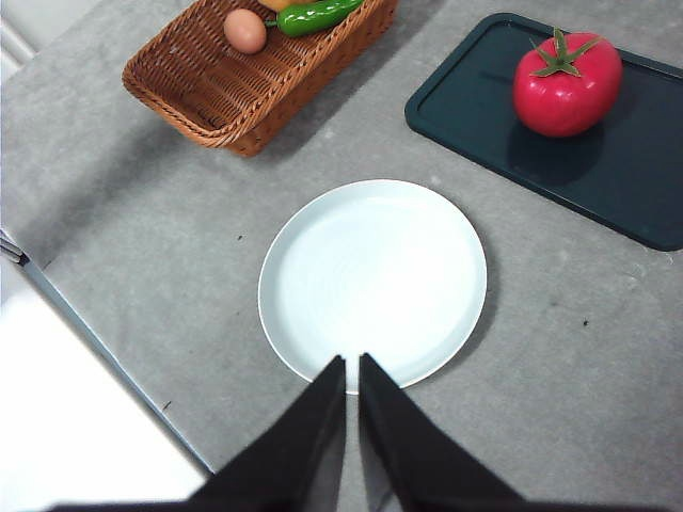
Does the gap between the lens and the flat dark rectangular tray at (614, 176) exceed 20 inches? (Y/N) N
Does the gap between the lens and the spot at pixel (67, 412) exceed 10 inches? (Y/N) Y
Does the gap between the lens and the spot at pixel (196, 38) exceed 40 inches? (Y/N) N
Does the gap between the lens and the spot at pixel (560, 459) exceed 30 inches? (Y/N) N
